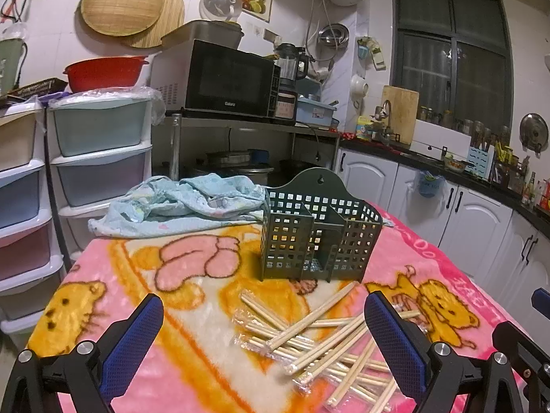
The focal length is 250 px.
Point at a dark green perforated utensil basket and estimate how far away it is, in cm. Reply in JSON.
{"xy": [319, 233], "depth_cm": 35.4}
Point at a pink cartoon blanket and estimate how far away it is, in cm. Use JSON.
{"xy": [215, 410], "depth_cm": 17.5}
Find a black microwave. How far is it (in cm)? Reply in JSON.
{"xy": [197, 76], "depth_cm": 68.0}
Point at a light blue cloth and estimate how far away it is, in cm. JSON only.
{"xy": [161, 206], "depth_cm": 47.1}
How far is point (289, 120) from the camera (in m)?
1.10
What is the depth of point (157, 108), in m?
0.69
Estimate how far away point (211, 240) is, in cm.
45.3
